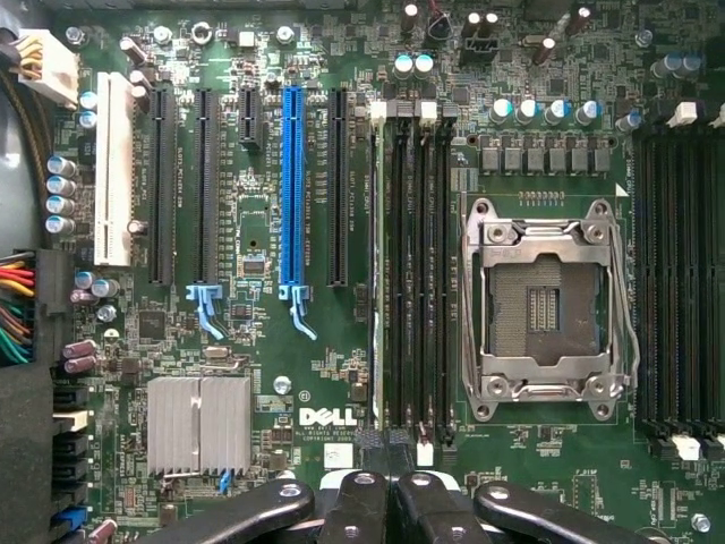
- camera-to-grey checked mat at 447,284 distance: Not visible
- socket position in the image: 689,273
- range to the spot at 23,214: 202 millimeters
